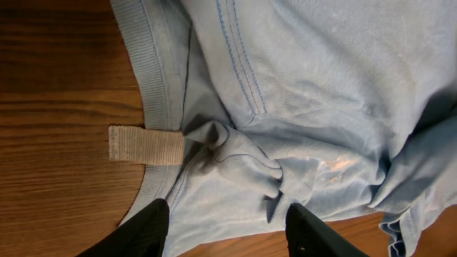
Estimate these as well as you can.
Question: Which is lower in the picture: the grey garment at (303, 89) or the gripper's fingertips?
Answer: In the picture, the gripper's fingertips appear lower than the grey garment at (303, 89).

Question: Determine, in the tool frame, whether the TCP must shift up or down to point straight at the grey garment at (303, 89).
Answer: It's up.

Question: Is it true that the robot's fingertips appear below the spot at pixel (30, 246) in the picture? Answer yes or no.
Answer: No.

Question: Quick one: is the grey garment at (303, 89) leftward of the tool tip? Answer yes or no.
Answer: No.

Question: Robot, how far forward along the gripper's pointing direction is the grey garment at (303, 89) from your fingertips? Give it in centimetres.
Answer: Around 9.1cm to go.

